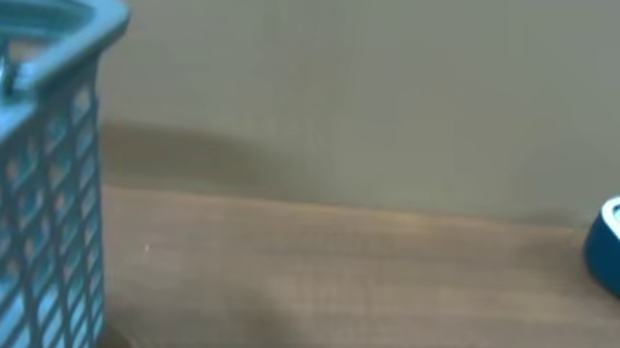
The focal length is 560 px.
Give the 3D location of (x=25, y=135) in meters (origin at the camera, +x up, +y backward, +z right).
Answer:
(0.015, -0.260, -0.119)

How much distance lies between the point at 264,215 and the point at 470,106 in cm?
26.7

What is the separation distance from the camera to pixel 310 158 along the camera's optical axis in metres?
0.668

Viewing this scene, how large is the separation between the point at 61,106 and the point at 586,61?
0.508 meters

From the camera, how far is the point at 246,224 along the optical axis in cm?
65.3

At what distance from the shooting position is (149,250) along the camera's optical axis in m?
0.608

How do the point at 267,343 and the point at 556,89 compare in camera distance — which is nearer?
the point at 267,343

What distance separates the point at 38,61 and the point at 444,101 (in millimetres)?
434

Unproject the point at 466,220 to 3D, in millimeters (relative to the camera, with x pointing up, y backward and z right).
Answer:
(-58, -680, 195)

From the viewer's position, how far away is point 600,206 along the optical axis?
66.7 centimetres

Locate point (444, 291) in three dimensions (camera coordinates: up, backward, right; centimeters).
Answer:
(-12.3, -56.7, 14.0)

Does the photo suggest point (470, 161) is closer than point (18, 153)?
No

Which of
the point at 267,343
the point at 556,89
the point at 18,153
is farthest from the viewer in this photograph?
the point at 556,89

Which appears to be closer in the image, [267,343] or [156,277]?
[267,343]

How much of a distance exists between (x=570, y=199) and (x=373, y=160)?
0.257 m

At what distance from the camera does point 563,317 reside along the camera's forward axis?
538 mm

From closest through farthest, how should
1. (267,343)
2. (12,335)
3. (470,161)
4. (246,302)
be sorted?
(12,335) < (267,343) < (246,302) < (470,161)

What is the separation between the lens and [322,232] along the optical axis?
646 millimetres

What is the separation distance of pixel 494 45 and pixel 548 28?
0.058 m

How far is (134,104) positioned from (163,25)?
0.326 feet

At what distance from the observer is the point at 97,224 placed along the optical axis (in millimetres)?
405

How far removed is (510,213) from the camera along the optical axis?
26.99 inches

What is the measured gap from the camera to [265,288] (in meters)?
0.565
